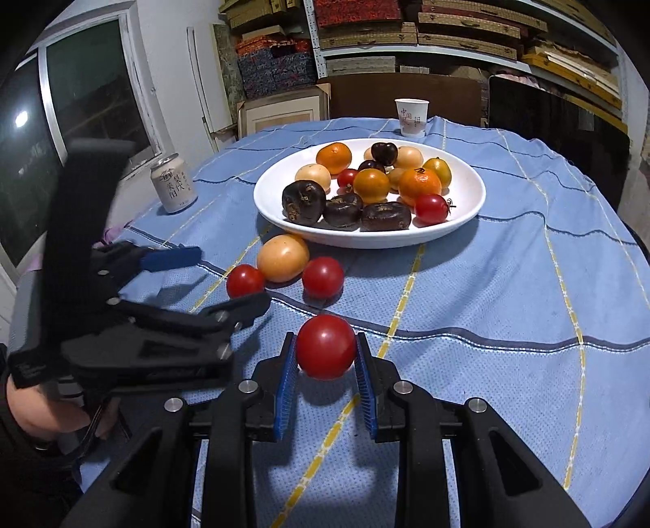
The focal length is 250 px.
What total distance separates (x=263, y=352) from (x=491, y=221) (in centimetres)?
25.3

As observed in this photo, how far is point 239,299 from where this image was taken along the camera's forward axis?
0.144 metres

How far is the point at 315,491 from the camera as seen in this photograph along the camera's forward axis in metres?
0.092

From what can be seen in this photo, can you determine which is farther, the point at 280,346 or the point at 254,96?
the point at 254,96

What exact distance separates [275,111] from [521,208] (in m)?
1.484

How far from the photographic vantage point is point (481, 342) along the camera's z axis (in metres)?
0.137

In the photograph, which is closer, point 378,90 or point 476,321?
point 476,321

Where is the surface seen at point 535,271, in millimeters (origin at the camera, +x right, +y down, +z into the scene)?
(188, -5, 167)

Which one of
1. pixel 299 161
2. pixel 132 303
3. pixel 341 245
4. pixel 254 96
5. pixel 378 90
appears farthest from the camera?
pixel 254 96

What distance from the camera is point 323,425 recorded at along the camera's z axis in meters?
0.120

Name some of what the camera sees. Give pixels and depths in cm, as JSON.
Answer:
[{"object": "table", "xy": [508, 309], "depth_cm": 14.9}, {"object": "red tomato", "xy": [326, 346], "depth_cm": 10.9}]

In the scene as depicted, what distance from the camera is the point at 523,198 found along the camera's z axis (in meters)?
0.237

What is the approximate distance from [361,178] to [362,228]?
0.056 m

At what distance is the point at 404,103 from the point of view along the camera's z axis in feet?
1.314

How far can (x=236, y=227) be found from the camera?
0.916 ft

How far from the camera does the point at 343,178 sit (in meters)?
0.262

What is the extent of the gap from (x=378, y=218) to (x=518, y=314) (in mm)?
136

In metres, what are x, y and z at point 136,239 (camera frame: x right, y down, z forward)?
(-0.309, -0.061, 0.318)
